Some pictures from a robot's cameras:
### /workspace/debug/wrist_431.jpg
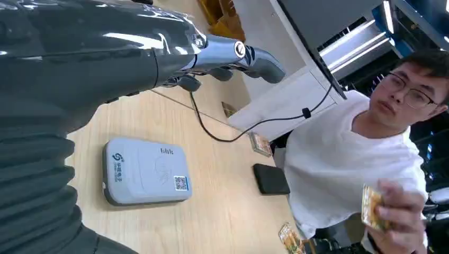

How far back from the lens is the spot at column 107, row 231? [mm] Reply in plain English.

The spot at column 107, row 231 sits about 241 mm away.

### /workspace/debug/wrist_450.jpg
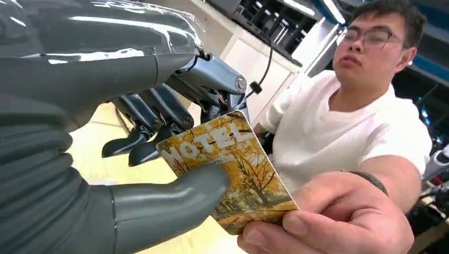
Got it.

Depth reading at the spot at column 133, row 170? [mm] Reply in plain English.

307 mm, roughly.

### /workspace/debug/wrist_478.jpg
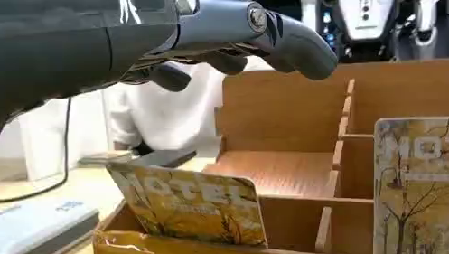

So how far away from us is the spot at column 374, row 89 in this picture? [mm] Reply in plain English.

Around 250 mm.

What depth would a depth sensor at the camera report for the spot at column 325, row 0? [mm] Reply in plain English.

Estimated at 1700 mm.

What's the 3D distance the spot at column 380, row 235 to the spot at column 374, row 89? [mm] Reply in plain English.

My estimate is 125 mm.

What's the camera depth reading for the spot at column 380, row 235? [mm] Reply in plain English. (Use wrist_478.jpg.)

Depth: 150 mm.

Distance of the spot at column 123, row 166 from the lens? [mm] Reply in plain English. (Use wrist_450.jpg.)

Its depth is about 303 mm.

